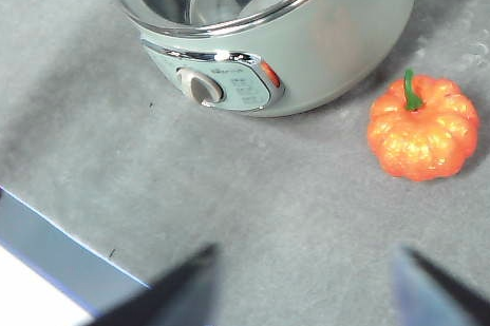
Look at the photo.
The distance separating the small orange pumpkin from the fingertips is 228 millimeters.
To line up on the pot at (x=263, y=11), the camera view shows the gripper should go up.
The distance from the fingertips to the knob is 270 millimeters.
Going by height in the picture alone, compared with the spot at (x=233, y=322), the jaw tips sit higher.
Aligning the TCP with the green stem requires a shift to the right.
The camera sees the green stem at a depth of 347 millimeters.
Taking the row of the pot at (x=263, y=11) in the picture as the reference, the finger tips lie below it.
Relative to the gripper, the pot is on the left.
